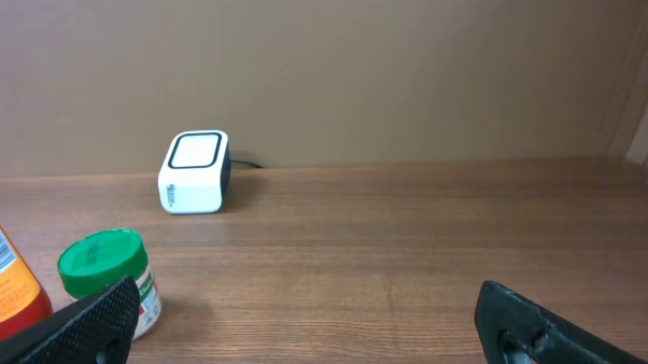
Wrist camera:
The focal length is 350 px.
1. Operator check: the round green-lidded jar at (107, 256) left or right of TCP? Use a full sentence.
To reach the round green-lidded jar at (107, 256), the hand has to go left.
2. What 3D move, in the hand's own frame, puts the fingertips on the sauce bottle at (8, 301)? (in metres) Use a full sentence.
In the end effector's own frame, reaching the sauce bottle at (8, 301) takes a move of 0.239 m to the left, 0.138 m down and 0.133 m forward.
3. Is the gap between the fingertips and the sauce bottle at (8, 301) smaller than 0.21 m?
nope
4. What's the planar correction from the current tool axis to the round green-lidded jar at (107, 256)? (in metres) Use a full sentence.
Aligning the claw with the round green-lidded jar at (107, 256) in gripper coordinates takes 0.168 m to the left and 0.115 m down.
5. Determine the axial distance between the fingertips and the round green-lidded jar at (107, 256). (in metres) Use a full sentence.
Counting only the direction the gripper points, the round green-lidded jar at (107, 256) is ahead of the jaw tips by 0.159 m.
